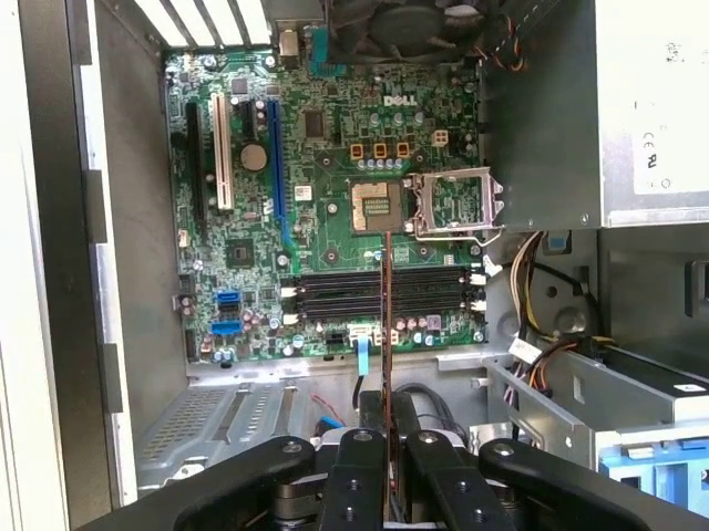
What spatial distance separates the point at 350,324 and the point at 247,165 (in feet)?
0.486

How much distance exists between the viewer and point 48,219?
18.6 cm

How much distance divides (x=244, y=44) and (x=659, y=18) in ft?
0.877

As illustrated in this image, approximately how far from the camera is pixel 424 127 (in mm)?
350

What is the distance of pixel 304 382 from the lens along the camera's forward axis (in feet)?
1.179

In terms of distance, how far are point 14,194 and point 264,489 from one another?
0.171m

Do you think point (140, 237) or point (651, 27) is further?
point (140, 237)

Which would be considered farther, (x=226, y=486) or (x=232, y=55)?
(x=232, y=55)

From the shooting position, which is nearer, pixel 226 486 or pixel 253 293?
pixel 226 486

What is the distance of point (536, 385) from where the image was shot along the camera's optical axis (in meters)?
0.348

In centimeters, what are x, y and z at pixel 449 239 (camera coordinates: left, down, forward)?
(-7.4, -2.5, 34.5)

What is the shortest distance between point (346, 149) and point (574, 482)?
297mm

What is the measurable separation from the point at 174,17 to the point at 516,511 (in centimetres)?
33.2

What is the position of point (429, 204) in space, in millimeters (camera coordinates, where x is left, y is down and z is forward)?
(-58, -53, 347)

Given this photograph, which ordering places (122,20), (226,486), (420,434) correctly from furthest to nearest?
(122,20) → (420,434) → (226,486)

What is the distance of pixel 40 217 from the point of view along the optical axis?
18.5cm

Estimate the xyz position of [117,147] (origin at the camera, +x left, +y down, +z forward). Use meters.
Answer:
(0.141, -0.073, 0.257)

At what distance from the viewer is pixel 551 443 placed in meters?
0.267

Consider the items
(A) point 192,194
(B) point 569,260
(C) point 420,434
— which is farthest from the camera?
(B) point 569,260

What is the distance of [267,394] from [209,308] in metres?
0.083

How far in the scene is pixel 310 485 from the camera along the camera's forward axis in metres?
0.102

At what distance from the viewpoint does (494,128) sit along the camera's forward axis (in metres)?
0.344

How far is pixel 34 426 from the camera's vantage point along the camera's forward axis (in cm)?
19.1
